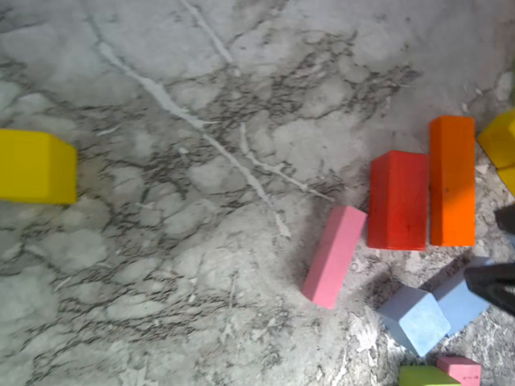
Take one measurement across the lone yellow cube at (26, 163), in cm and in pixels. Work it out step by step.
Real span: about 3.1 cm
Edge pixels: (25, 202), (28, 131)
Apparent span = sqrt((28 - 25)^2 + (202 - 131)^2) = 71 px
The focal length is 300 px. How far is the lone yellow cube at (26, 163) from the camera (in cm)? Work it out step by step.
Depth = focal length * real span / apparent span = 300 * 3.1 / 71 = 13.1 cm
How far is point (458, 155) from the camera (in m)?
0.216
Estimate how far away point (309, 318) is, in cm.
20.5
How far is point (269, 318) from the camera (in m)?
0.199
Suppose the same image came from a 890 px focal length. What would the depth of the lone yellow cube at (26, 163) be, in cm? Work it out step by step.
Depth = focal length * real span / apparent span = 890 * 3.1 / 71 = 38.9 cm
